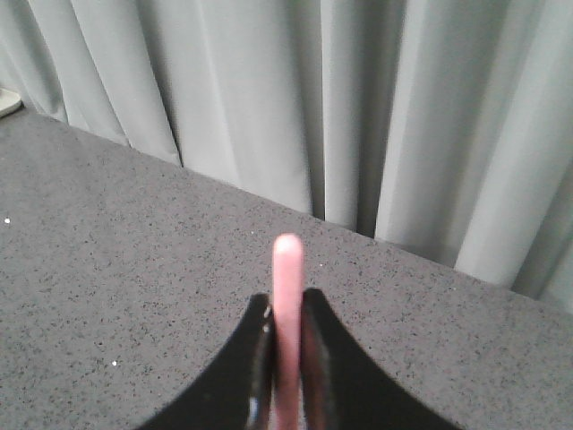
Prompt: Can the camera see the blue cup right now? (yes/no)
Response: No

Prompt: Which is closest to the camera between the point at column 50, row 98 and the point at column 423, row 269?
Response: The point at column 423, row 269

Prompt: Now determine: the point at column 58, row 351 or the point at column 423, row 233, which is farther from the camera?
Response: The point at column 423, row 233

